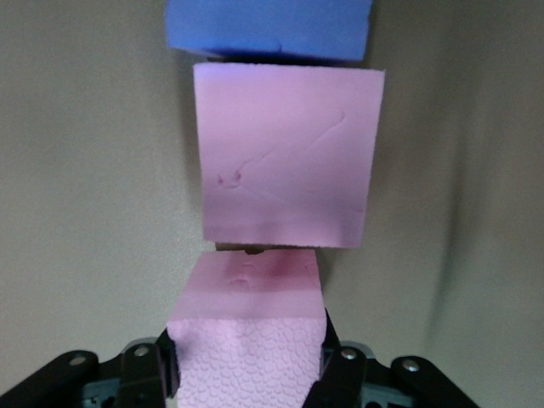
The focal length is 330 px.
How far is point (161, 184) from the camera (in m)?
0.175
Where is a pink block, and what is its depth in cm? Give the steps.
Position in the image: (246, 326)
Opposite edges: (167, 328), (325, 328)
Span in pixels = 325 - 167 = 158 px
Physical span ≈ 5.7 cm
Depth = focal length × physical span / span in pixels = 330 × 5.7 / 158 = 11.9 cm
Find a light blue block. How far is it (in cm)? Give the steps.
Position in the image: (284, 29)
Opposite edges: (166, 30), (367, 30)
Span in pixels = 367 - 166 = 201 px
Physical span ≈ 6.1 cm
Depth = focal length × physical span / span in pixels = 330 × 6.1 / 201 = 10.0 cm
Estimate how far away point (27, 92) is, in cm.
15.8
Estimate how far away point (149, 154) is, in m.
0.169
